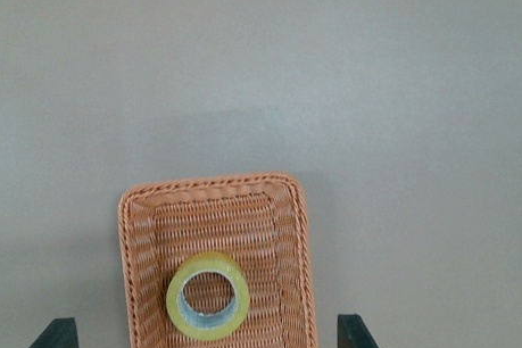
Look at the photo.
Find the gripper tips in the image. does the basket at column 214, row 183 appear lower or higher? Higher
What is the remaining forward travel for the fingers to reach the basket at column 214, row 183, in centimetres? Approximately 42.1 cm
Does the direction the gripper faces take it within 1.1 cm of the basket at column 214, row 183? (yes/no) No
